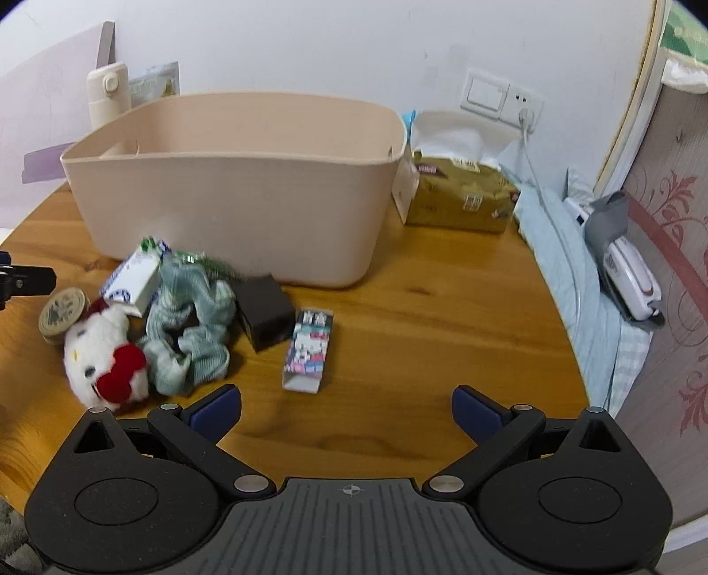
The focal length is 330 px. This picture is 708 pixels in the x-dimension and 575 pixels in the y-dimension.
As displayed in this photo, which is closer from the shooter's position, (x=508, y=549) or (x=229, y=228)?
(x=508, y=549)

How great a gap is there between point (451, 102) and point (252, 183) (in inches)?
21.36

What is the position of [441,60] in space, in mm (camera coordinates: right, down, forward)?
(170, -467, 468)

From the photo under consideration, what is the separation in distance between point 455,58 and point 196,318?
615 millimetres

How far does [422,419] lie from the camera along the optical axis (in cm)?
20.1

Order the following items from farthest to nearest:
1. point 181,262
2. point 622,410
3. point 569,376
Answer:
point 622,410, point 569,376, point 181,262

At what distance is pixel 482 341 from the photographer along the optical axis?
0.25 m

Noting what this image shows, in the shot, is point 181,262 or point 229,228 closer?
point 181,262

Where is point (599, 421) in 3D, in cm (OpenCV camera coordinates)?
(7.2, 3.2, 7.2)

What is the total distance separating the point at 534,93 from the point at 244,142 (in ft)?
1.85

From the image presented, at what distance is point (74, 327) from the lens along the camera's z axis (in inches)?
6.18

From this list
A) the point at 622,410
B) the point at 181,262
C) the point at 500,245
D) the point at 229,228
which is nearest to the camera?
the point at 181,262

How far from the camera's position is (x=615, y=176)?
0.53 metres

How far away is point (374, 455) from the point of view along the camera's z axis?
0.599ft

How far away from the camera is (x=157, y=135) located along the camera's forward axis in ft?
1.01

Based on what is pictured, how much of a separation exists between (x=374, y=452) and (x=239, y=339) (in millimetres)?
120

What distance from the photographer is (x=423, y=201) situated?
0.32 metres

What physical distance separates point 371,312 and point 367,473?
0.12 meters

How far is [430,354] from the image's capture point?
238 millimetres

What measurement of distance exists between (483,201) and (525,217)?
0.11 meters

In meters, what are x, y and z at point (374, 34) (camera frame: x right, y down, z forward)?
(0.044, -0.504, 0.444)

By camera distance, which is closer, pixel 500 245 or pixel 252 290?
pixel 252 290

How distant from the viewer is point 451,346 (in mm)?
246
